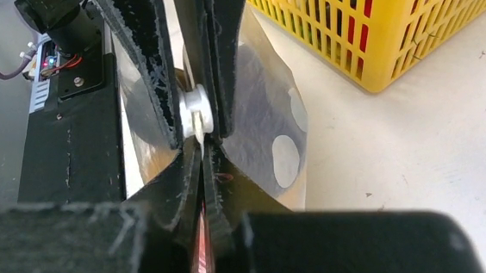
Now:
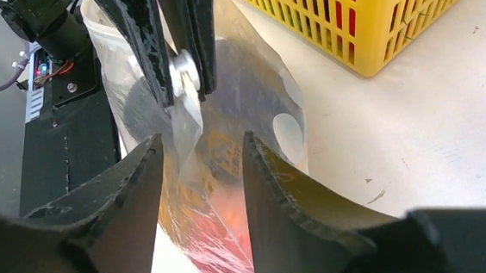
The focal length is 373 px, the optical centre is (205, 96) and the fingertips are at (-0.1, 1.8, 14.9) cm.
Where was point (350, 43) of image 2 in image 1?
[359, 58]
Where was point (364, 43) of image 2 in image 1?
[374, 59]
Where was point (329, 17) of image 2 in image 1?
[341, 32]
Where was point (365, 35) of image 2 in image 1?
[375, 52]
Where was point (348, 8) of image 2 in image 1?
[361, 23]
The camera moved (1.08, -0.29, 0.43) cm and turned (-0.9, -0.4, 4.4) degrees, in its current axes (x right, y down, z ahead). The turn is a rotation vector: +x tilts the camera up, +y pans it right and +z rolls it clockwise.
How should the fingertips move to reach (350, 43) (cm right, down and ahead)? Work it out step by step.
Same point in image 1: (359, 58)
Lens distortion: small
Without the rotation = (359, 58) rotated by (0.9, 0.4, -4.4) degrees = (359, 40)
Shift in x = 359 - 350 = 9 px, too small to triangulate
Depth ≈ 35.7 cm
Right of the camera = (x - centre x) · depth / focal length = (350 - 205) · 35.7 / 373 = 13.9 cm
Down from the camera = (y - centre y) · depth / focal length = (43 - 96) · 35.7 / 373 = -5.1 cm
From the fingertips = (right, down, depth) - fingertips = (13.9, -5.1, 35.7) - (-0.1, 1.8, 14.9) = (14.0, -6.9, 20.8) cm
Between the fingers? no
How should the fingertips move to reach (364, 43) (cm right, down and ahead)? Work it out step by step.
Same point in image 1: (374, 59)
Lens distortion: small
Without the rotation = (374, 59) rotated by (0.9, 0.4, -4.4) degrees = (374, 40)
Shift in x = 374 - 364 = 10 px
Pixels from centre = 374 - 205 = 169 px
Depth = (focal length · move right - pixels from centre · move ahead) / shift = (373 · 1.08 - 169 · 0.43) / 10 = (402.84 - 72.67) / 10 = 330.17 / 10 = 33.0 cm
Right of the camera = (x - centre x) · depth / focal length = (364 - 205) · 33.0 / 373 = 14.1 cm
Down from the camera = (y - centre y) · depth / focal length = (43 - 96) · 33.0 / 373 = -4.7 cm
From the fingertips = (right, down, depth) - fingertips = (14.1, -4.7, 33.0) - (-0.1, 1.8, 14.9) = (14.2, -6.5, 18.1) cm
Between the fingers? no
